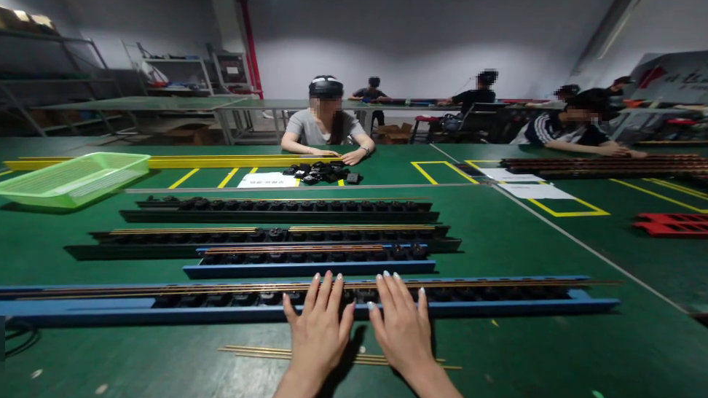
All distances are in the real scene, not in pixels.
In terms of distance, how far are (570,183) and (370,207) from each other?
0.98m

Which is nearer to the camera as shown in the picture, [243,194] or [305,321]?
[305,321]

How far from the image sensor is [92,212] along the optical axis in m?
0.64

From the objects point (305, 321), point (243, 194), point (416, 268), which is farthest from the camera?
point (243, 194)

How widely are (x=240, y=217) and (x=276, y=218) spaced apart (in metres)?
0.10

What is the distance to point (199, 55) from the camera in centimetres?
449.4

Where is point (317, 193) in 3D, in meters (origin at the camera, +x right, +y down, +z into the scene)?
(-0.132, -0.028, 0.805)

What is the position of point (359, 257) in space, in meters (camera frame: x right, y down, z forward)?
(0.009, 0.161, 0.513)

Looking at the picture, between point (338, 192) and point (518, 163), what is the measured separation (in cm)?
95.6

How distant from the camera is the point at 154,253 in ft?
1.68

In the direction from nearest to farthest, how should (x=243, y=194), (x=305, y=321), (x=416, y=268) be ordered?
(x=305, y=321), (x=416, y=268), (x=243, y=194)

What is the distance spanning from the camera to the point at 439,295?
0.44m

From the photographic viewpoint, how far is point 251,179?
90.1cm

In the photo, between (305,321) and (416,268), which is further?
(416,268)

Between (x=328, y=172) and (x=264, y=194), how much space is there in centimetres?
28.4

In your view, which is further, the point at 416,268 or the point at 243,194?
the point at 243,194

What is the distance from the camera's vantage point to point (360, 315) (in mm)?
459

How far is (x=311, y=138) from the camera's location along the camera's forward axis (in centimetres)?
137.2

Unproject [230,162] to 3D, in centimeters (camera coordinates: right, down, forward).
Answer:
(-58.2, -22.6, 101.1)

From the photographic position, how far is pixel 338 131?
4.453ft

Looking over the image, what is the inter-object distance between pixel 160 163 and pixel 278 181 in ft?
1.82

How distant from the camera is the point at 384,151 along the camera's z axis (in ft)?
4.13

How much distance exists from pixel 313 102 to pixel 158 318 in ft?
4.34
